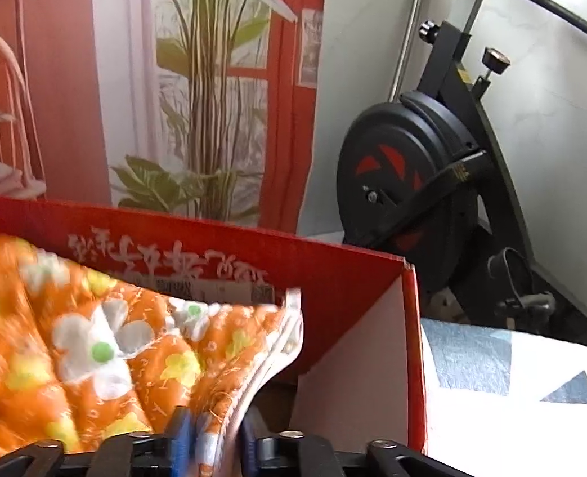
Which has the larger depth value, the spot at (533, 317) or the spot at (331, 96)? the spot at (331, 96)
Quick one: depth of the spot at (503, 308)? 54.2 cm
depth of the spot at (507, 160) 99.2 cm
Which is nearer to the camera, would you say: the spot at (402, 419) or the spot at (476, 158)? the spot at (402, 419)
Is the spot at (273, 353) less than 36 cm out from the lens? yep
